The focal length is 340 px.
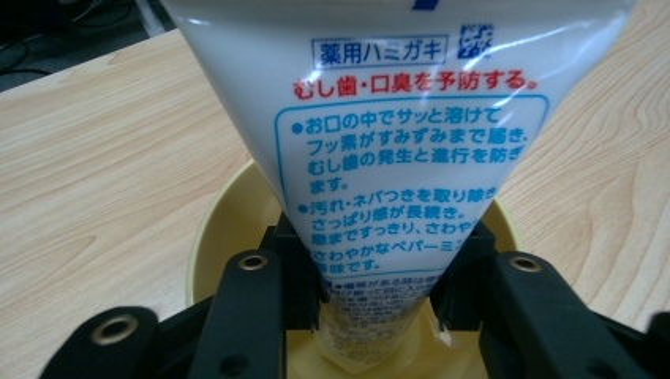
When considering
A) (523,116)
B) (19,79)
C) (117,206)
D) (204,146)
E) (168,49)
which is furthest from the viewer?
(19,79)

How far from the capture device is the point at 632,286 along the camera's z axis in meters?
0.182

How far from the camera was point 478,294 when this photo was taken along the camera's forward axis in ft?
0.262

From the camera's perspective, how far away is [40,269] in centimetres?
19.3

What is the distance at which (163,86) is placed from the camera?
272 mm

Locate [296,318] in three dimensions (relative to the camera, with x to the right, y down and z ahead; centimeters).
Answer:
(-0.9, 3.0, 8.1)

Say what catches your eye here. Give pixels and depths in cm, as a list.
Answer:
- yellow cup (229, 220): 8.4 cm
- white toothpaste tube (395, 135): 4.9 cm

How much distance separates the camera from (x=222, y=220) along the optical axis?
0.266 feet

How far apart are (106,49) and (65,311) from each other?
4.843 feet

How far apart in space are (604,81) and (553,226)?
0.492ft

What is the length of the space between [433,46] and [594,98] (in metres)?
0.287

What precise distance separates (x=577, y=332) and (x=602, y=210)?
0.197m

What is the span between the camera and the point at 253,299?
61 mm

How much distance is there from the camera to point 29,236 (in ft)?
0.670

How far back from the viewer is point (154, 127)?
0.249m

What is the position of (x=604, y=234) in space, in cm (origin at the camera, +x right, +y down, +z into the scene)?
(15.7, 2.6, 19.8)

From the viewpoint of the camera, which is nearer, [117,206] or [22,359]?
[22,359]

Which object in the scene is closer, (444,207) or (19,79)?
(444,207)
